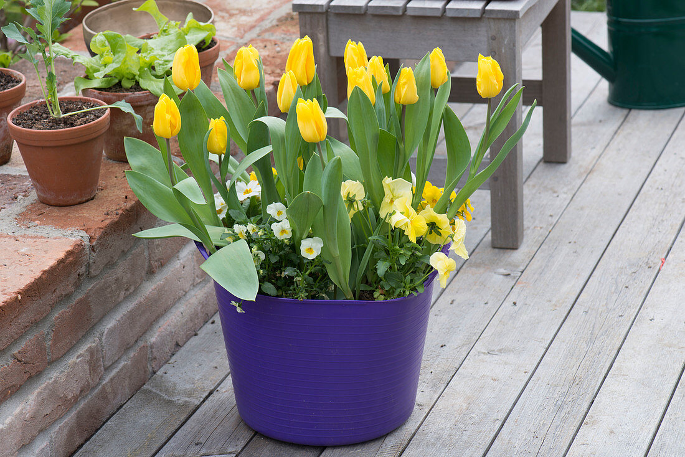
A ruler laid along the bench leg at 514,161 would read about forty-six centimetres.
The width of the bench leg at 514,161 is five centimetres.
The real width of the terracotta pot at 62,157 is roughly eighteen centimetres.
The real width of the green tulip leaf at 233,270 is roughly six centimetres.
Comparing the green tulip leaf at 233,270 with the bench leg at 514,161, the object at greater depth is the bench leg.
